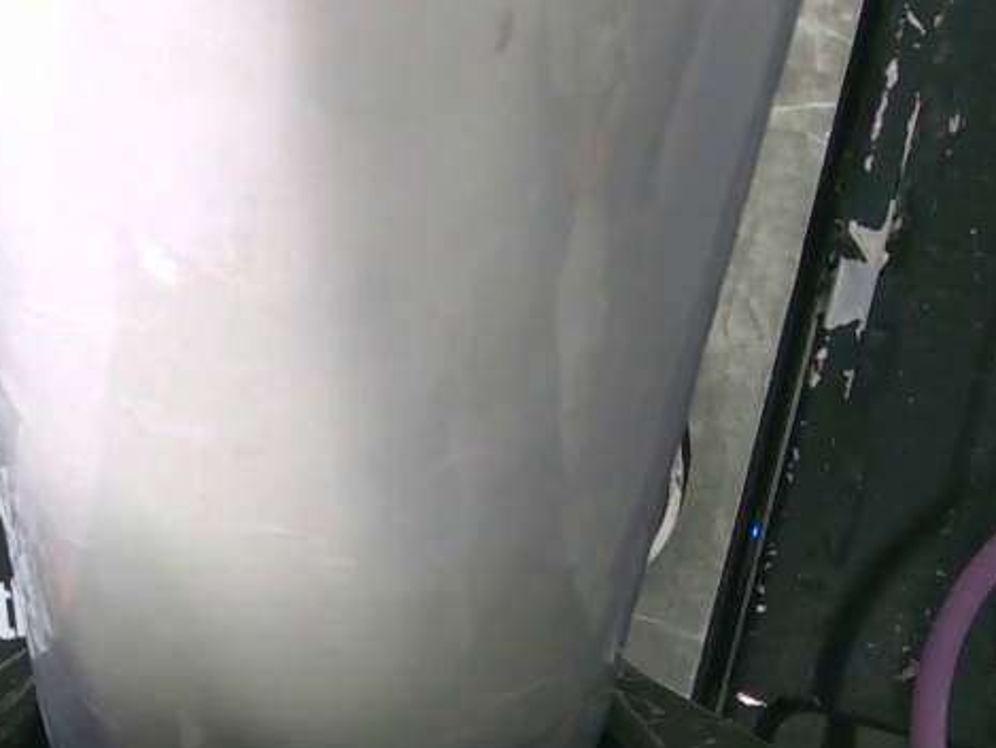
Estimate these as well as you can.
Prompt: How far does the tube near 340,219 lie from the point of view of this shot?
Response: 2.1 inches.

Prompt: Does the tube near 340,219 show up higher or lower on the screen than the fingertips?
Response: Higher.

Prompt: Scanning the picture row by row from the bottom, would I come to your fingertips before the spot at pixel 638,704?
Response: No.

